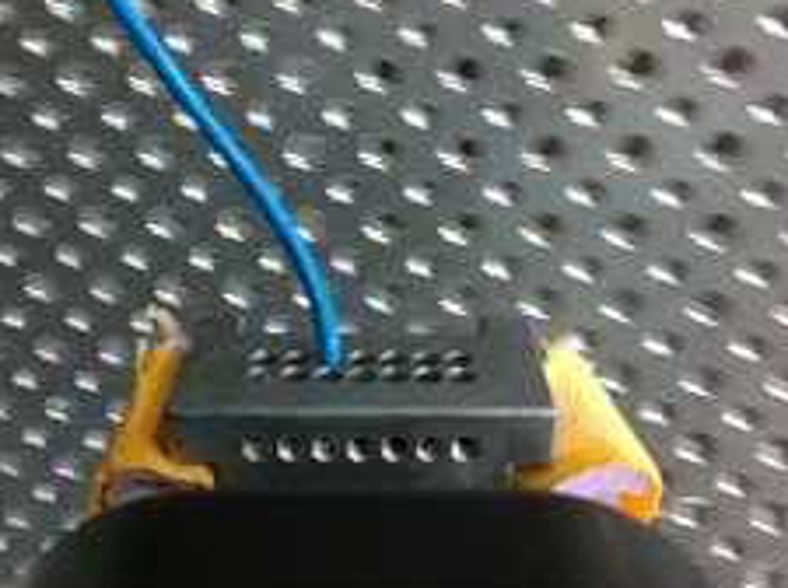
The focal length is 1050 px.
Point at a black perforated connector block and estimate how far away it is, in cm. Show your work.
Position in the image: (418, 418)
Edge pixels: (169, 404), (551, 404)
Size in pixels = 551 - 169 = 382 px
True size ≈ 4.0 cm
Distance from the camera = focal length × true size / size in pixels = 1050 × 4.0 / 382 = 11.0 cm
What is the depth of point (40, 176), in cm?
28.8
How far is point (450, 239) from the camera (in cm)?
26.9
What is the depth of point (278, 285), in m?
0.284
